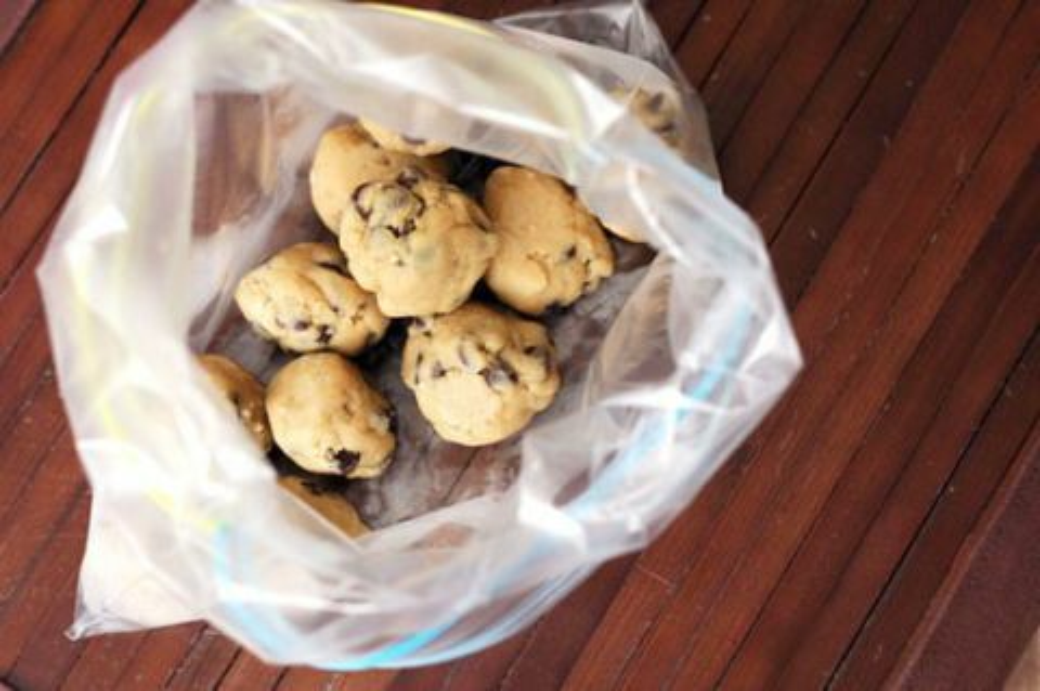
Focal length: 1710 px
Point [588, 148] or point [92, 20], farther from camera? Of point [588, 148] and point [92, 20], the one with the larger depth is point [92, 20].
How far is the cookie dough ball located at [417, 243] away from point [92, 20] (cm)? The cookie dough ball located at [417, 243] and point [92, 20] are 15.8 cm apart.
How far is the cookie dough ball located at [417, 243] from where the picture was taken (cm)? From where the picture was taken, the cookie dough ball located at [417, 243] is about 47.0 cm away.
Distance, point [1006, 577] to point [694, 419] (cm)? distance from point [1006, 577] to point [694, 419] is roughly 14.6 cm
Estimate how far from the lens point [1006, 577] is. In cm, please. Point [1006, 577] is at a depth of 54.9 cm.
